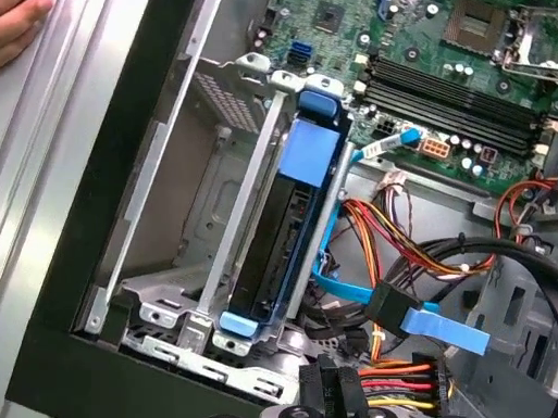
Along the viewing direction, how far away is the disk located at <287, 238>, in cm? 19.7 cm
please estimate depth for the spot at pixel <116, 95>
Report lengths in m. 0.186 m
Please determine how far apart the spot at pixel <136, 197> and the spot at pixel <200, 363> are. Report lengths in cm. 7.6 cm
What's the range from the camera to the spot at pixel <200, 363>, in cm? 18.1 cm
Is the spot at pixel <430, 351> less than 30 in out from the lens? Yes
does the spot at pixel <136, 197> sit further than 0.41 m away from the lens No
